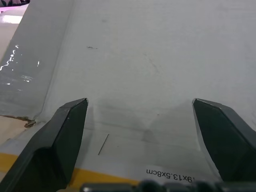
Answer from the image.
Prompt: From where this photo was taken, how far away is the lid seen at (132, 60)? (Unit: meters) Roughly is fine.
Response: 0.13 meters.

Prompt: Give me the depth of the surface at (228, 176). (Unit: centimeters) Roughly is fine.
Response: 7 centimeters.

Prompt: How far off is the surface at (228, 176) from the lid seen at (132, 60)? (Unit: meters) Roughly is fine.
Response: 0.10 meters.

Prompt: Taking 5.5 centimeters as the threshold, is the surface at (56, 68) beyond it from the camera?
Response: Yes.

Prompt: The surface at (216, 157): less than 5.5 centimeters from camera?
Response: No.

